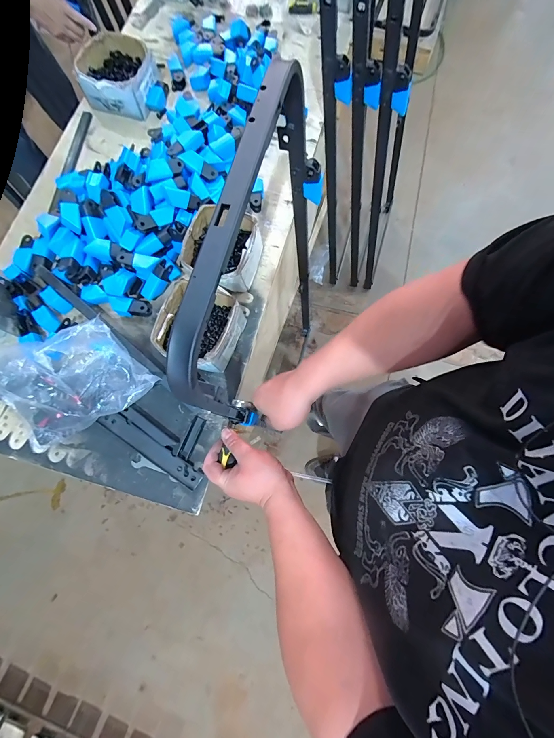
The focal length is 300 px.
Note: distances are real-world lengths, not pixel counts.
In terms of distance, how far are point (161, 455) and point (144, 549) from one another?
2.971 ft

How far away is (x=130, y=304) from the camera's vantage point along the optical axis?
63.7 cm

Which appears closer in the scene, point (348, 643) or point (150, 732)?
point (348, 643)

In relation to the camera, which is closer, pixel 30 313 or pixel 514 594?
pixel 514 594

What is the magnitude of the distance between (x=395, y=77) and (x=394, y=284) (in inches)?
33.26

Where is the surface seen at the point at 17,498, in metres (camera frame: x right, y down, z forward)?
(-1.098, 0.548, 1.279)

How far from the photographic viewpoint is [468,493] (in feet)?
0.758

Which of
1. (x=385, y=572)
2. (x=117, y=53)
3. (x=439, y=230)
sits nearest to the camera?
(x=385, y=572)

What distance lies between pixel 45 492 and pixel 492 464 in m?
1.629

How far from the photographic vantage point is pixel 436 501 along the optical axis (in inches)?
9.92

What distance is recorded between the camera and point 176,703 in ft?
3.563

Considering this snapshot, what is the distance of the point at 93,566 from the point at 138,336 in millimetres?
1094

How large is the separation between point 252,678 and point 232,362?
1.213 m

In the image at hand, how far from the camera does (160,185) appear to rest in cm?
62.6

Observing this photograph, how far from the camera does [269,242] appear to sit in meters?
0.699

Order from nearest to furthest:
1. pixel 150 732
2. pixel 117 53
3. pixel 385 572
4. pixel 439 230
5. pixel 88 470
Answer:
1. pixel 385 572
2. pixel 88 470
3. pixel 117 53
4. pixel 150 732
5. pixel 439 230

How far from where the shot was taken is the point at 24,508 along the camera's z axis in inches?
49.51

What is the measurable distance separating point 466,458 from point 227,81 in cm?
101.6

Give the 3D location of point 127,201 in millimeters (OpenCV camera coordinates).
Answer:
(-319, -358, 647)

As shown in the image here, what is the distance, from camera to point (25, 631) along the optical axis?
115.6 cm

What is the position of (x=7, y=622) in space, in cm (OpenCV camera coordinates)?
(-103.8, 97.8, 116.8)

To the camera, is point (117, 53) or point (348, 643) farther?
point (117, 53)

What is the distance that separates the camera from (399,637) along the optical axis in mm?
232
